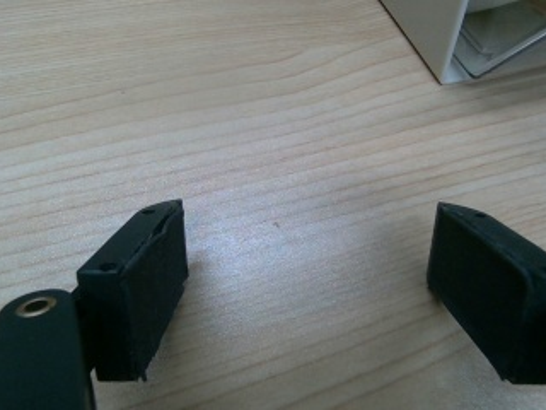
Could you check which is nearer to the camera, point (197,301) or point (243,151)?
Point (197,301)
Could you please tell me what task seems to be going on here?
No clear task is visible, as the open gripper is simply over an empty patch of surface.
Estimate the distance from the camera to the bare bench near (270,128).
About 13.3 cm
Distance from camera to point (137,118): does it exceed 22 cm?
No
Depth order question: does point (301,328) come after point (480,149) going away from the camera?
No
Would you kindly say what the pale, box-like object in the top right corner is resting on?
It is resting on the light wood-look surface.
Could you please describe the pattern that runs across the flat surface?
It has a pale wood-grain pattern with thin, gently wavy lines.
